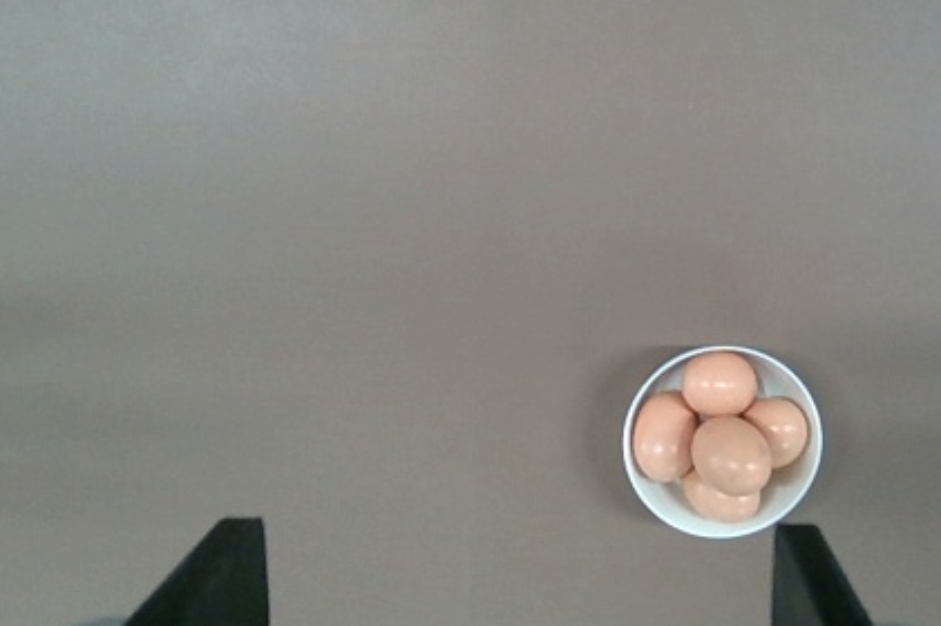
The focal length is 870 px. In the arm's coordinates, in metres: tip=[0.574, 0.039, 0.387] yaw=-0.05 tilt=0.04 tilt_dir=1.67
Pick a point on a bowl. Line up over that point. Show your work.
Bowl: at (651, 497)
Going straight down, the gripper lands at: (565, 275)
Error right in the picture ≈ 0.052 m
Error up in the picture ≈ -0.131 m
Picture right, in the arm's axes = (cos(yaw), sin(yaw)) = (cos(-0.05), sin(-0.05)) = (0.999, -0.050)
Picture up, in the arm's axes = (-sin(yaw), cos(yaw)) = (0.050, 0.999)
Move = error right × picture right + error up × picture up = 0.052 × (0.999, -0.050) + (-0.131) × (0.050, 0.999) = (0.045, -0.133) m
Target = tip + move = (0.574, 0.039) + (0.045, -0.133) = (0.619, -0.094) m
Distance to move = √(0.045² + (-0.133)²) = 0.140 m
Already lined up (within 0.02 m)? 0.140 ≥ 0.02, so no
